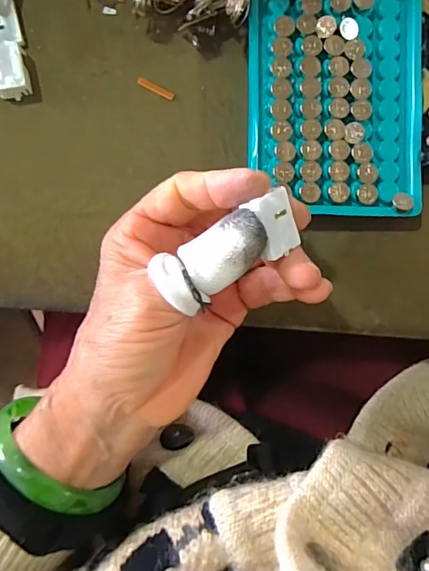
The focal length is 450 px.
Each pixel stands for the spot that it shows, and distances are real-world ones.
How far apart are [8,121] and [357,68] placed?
0.196 meters

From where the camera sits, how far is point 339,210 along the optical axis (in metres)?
0.248

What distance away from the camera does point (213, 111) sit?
0.252 metres

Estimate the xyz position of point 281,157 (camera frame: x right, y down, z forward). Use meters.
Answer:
(0.036, -0.069, 0.238)

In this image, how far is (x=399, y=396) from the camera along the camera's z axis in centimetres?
32.2

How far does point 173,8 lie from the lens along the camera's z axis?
247 millimetres

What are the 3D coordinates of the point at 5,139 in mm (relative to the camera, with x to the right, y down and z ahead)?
(-117, -82, 247)

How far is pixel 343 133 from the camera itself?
239mm

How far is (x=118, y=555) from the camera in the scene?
222mm

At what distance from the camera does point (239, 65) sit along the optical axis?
9.93 inches

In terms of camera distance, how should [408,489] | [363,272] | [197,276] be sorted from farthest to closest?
[363,272], [408,489], [197,276]

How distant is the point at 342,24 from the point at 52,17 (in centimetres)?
16.3

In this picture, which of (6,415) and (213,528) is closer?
(213,528)

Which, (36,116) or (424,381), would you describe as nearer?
(36,116)

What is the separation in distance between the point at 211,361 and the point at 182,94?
0.150 metres

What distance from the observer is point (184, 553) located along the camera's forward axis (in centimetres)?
20.8

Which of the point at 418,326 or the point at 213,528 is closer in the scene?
the point at 213,528

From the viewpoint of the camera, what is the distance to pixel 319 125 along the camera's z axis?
0.780 ft

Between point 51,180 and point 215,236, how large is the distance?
0.120m

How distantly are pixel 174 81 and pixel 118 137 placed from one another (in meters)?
0.045

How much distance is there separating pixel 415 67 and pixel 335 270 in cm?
12.2

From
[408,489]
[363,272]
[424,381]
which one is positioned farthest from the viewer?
[424,381]

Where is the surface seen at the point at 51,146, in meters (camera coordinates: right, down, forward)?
(-0.092, -0.078, 0.248)
